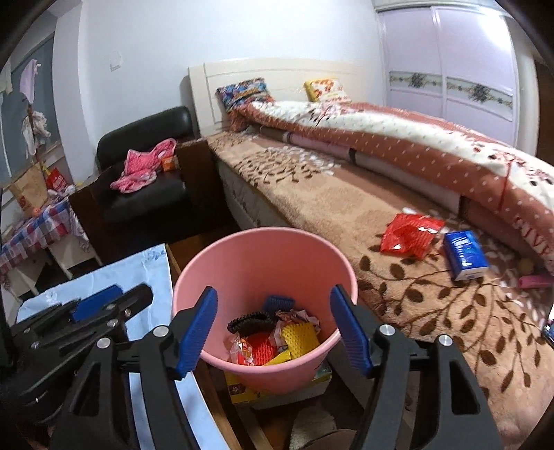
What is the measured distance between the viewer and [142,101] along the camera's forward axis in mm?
1203

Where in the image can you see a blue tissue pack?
[464,254]

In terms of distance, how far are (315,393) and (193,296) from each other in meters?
0.471

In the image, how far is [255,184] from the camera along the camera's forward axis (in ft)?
1.927

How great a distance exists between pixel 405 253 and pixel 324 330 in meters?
0.198

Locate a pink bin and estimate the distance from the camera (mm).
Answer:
(263,256), 349 mm

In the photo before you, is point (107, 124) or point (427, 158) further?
point (107, 124)

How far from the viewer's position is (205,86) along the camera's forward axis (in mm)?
1266

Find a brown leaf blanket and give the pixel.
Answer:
(433, 305)

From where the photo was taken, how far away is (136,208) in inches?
38.59

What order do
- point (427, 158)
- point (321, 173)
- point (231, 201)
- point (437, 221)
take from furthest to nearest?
point (231, 201)
point (321, 173)
point (427, 158)
point (437, 221)

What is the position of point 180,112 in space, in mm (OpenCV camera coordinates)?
(-721, -931, 1307)

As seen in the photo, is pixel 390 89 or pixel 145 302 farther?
pixel 390 89

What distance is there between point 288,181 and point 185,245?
2.924 ft

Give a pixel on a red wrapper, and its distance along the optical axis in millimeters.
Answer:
(409,235), 261 millimeters

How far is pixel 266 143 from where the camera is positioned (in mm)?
892

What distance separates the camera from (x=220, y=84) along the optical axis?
1.304m

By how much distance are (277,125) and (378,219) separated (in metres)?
0.745

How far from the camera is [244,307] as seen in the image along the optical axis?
0.384m

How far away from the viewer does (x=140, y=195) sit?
1.003 metres

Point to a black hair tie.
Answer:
[248,322]

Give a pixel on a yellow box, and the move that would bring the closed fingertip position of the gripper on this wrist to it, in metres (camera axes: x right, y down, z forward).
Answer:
[242,391], offset (-0.063, 0.261, 0.194)

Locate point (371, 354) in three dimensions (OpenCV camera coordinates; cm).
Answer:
(3.8, 4.7, 6.9)
